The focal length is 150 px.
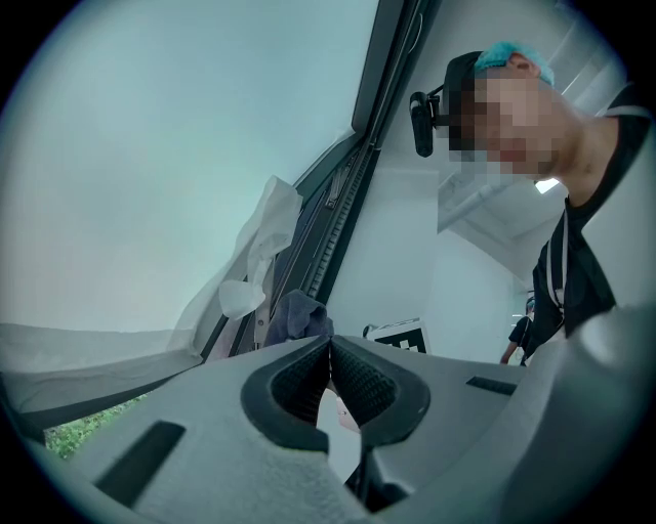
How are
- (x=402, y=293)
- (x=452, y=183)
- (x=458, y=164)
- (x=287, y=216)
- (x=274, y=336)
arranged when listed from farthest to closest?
(x=452, y=183) → (x=458, y=164) → (x=402, y=293) → (x=287, y=216) → (x=274, y=336)

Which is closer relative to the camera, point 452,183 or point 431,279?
point 431,279

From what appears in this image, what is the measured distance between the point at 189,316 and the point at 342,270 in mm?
329

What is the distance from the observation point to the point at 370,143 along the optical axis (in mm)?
415

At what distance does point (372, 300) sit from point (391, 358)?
29.3cm

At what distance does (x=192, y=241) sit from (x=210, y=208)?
5.1cm

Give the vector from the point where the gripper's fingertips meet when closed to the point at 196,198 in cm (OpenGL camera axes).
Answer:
(-16.7, 12.9, -3.6)

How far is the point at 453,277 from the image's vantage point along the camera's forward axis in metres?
1.452

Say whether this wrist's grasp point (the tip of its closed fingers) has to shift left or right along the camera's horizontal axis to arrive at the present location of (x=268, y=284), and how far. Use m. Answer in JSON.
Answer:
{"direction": "left", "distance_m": 0.123}

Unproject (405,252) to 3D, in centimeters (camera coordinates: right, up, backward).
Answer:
(21.1, 2.3, -39.4)

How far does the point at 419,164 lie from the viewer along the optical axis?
50.4 cm

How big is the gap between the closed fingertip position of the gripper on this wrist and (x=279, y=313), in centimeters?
14.5

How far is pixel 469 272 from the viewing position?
4.881 ft

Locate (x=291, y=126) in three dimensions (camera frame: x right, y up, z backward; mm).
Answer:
(-65, 243, -223)

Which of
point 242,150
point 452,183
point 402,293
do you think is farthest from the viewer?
point 452,183

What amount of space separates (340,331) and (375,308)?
0.097 meters

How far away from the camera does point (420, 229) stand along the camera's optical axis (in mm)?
419

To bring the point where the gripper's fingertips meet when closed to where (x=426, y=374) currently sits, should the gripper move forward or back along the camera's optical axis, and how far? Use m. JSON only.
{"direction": "back", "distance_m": 0.057}

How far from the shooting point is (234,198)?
20.4 centimetres

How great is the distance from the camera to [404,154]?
510mm

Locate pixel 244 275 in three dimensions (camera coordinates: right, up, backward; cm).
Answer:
(-15.2, -2.8, -26.2)

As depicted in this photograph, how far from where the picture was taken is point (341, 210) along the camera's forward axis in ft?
1.129

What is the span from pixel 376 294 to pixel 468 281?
1.916 meters

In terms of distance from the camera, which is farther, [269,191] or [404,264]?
[404,264]

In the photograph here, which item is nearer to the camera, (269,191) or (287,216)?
(269,191)

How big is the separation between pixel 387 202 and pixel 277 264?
1.195 feet

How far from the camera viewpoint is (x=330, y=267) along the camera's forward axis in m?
0.346
